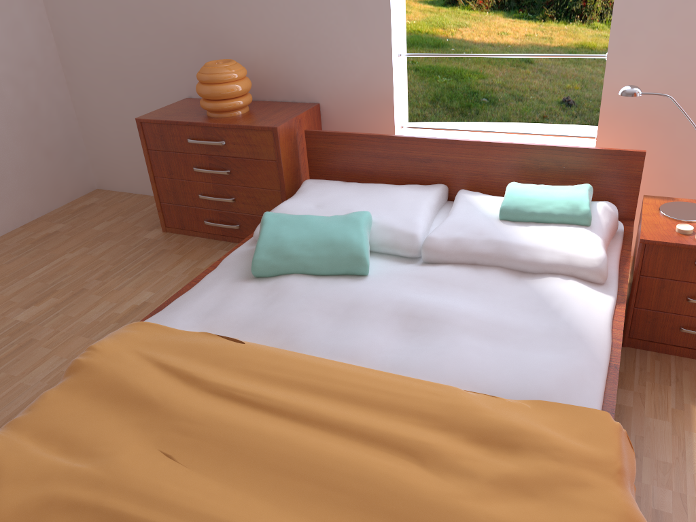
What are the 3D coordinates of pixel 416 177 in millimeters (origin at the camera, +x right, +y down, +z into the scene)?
(300, -369, 2647)

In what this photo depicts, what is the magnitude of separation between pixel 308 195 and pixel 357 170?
1.15ft

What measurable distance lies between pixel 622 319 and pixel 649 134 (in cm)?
100

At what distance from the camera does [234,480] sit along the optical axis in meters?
1.30

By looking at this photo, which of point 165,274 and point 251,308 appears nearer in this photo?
point 251,308

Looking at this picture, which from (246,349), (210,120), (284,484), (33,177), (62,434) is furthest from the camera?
(33,177)

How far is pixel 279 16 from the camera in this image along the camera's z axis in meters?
2.84

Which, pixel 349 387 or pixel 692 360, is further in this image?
pixel 692 360

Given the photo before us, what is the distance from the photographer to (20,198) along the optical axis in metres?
3.44

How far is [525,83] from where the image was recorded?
4.51m

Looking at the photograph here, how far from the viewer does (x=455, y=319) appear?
1781 mm

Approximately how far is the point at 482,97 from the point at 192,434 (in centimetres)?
390

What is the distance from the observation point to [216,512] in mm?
1218

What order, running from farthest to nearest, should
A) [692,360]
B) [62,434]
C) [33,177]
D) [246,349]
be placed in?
1. [33,177]
2. [692,360]
3. [246,349]
4. [62,434]

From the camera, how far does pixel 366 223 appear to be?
2.19 metres

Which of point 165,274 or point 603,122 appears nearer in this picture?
point 603,122

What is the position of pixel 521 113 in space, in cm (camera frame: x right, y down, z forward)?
(133, -113, 462)

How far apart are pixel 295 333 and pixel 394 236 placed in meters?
0.60

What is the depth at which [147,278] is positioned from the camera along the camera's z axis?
281cm

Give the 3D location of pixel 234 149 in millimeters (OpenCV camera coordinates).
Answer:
(-529, -520, 2801)

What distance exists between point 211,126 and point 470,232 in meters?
1.37

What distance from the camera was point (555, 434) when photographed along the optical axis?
131cm

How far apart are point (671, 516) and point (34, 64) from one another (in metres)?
3.65
